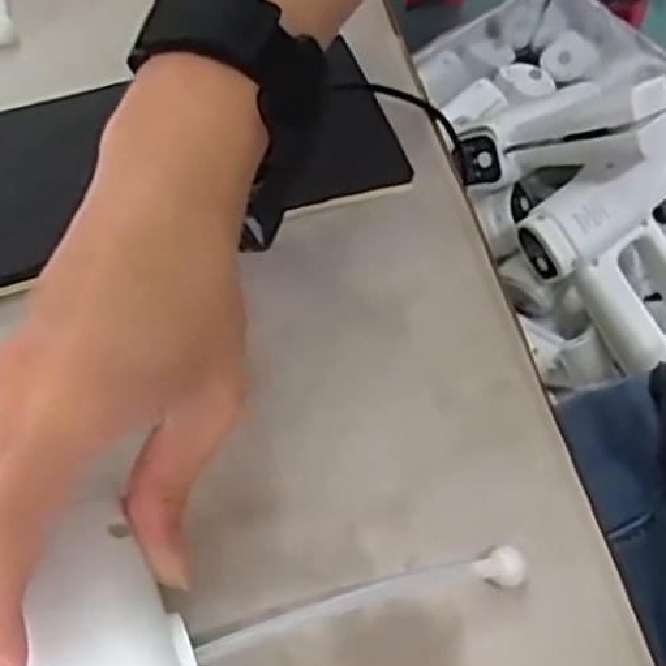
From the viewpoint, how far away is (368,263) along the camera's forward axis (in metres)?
0.404

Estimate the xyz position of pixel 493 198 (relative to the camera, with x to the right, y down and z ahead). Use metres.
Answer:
(0.146, -0.123, 0.880)

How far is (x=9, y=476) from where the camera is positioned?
0.768ft

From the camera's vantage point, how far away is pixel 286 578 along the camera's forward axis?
33.3 cm

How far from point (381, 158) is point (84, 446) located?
0.721 feet

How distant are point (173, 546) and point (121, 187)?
4.60 inches

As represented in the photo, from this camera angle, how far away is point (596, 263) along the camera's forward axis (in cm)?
85.1

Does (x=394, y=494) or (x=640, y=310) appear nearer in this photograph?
(x=394, y=494)

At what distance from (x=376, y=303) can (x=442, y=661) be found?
147 mm

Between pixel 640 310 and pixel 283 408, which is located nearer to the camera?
pixel 283 408

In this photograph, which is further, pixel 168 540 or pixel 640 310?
pixel 640 310

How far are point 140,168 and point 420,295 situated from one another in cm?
14.6

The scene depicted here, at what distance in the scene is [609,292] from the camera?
86.1 centimetres

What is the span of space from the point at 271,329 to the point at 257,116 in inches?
4.06

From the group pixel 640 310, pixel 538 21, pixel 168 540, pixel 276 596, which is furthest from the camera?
pixel 538 21

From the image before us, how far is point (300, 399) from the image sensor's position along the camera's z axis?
374mm

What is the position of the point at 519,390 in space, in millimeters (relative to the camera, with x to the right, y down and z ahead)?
(74, 23, 380)

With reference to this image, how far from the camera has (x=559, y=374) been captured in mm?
897

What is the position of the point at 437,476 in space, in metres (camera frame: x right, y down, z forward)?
(0.039, 0.055, 0.357)

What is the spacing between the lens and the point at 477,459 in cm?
36.0

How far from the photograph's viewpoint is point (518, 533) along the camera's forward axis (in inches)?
13.57

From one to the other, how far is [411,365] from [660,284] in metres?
0.632

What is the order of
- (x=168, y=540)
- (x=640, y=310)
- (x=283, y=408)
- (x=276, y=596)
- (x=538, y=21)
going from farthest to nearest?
(x=538, y=21) → (x=640, y=310) → (x=283, y=408) → (x=276, y=596) → (x=168, y=540)
